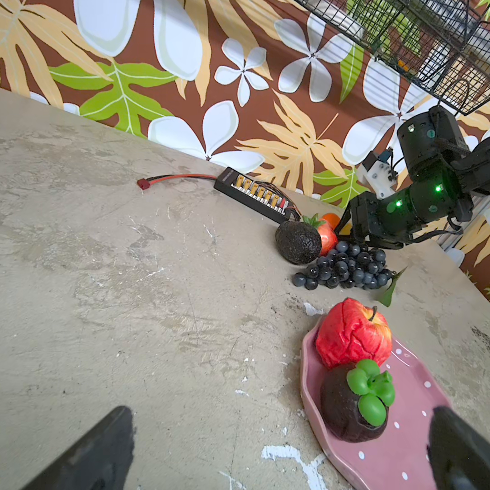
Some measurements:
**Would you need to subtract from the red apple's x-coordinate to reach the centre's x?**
Yes.

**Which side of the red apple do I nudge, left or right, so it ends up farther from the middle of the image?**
Left.

